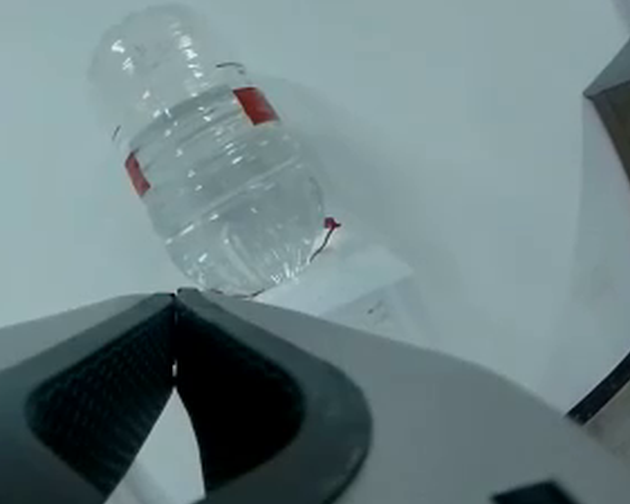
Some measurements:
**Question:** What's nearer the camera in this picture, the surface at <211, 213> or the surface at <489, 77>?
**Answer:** The surface at <211, 213>

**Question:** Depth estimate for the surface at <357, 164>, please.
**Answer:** 71.8 cm

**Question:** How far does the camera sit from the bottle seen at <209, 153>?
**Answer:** 40.2 cm

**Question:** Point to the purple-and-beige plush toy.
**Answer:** Can't see any purple-and-beige plush toy

